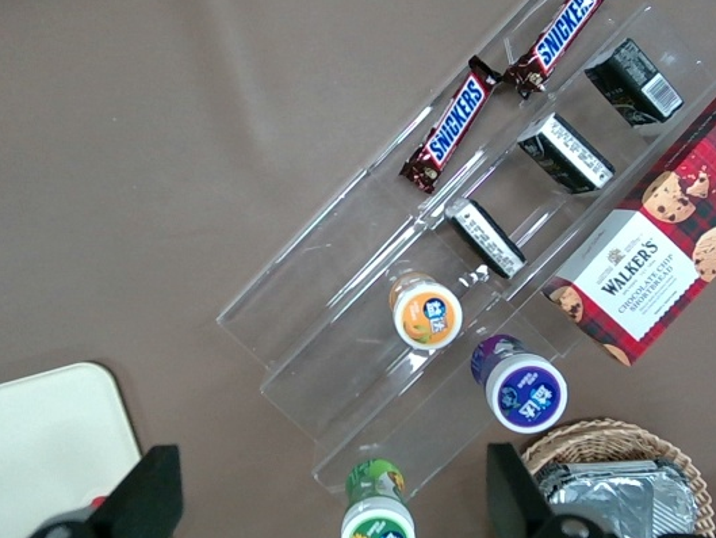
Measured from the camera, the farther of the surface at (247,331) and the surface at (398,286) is the surface at (247,331).
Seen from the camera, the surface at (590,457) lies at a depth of 0.572 meters.
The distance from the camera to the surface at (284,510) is 0.608 meters.
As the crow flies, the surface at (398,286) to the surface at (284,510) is 0.330 meters.
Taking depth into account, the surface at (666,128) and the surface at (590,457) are 0.352 meters apart.
